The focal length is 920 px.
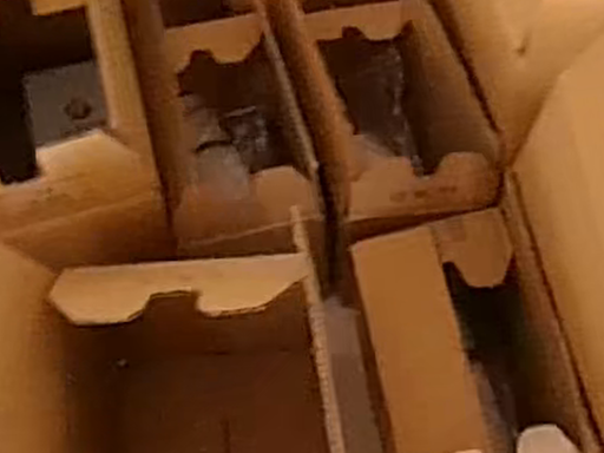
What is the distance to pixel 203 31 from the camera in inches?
24.70

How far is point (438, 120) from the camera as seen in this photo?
62.2 cm

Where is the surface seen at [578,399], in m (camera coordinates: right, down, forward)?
(0.132, 0.082, 0.440)

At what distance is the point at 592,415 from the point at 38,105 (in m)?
0.478

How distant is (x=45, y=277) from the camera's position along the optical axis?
0.447 m

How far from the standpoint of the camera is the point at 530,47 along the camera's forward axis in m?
0.448

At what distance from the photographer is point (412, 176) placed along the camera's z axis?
532 millimetres

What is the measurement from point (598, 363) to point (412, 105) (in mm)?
259

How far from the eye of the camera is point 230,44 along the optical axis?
633 millimetres

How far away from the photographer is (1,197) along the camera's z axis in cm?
47.4

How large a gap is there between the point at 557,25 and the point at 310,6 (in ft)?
0.758

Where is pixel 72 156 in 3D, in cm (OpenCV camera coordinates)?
(-11.9, -3.7, 47.6)

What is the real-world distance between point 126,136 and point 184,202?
0.228 ft

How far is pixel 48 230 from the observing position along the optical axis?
0.498 meters

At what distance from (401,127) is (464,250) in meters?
0.123

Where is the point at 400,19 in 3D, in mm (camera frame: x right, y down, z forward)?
(68, -142, 624)

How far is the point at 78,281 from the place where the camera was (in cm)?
45.7
